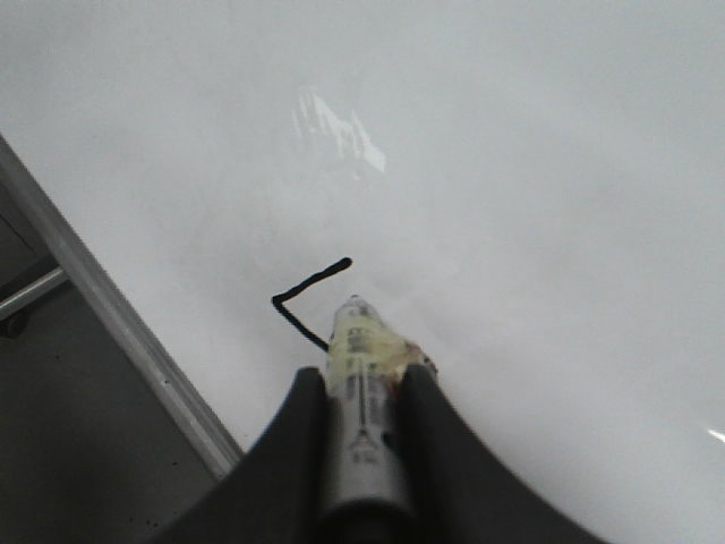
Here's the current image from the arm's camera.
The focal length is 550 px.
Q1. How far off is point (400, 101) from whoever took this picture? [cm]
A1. 20.7

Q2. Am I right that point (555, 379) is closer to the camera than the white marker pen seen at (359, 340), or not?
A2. Nope

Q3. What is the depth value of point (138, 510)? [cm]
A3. 88.3

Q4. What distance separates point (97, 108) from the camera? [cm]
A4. 29.1

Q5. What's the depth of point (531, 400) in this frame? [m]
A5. 0.186

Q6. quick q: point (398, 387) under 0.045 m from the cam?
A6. Nope

